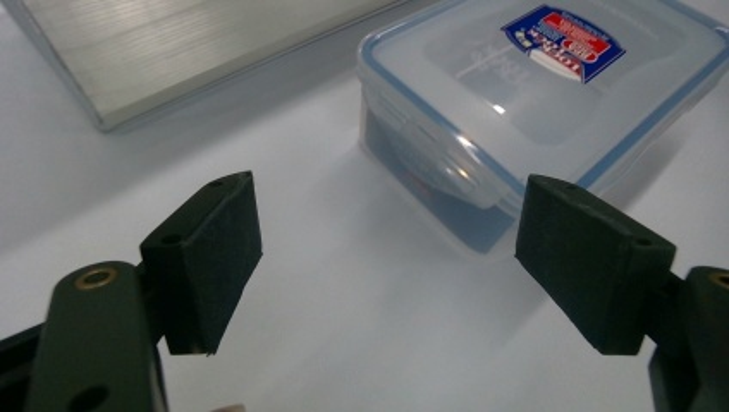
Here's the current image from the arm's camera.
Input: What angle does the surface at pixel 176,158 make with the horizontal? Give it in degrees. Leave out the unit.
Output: 0
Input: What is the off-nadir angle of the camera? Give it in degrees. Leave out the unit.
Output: 32
